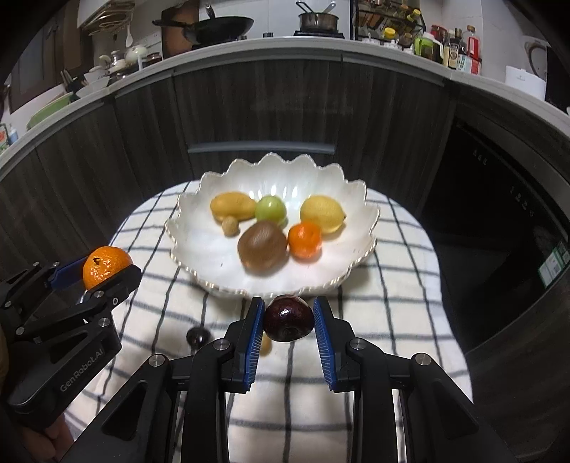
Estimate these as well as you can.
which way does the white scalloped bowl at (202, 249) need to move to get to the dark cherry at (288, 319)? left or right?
right
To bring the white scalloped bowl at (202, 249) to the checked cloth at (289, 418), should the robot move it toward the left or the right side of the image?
right
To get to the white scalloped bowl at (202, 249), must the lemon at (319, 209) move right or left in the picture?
left
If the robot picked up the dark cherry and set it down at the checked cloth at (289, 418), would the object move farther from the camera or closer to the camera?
farther
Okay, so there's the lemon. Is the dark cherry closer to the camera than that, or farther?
closer
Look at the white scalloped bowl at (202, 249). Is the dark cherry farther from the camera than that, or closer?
closer
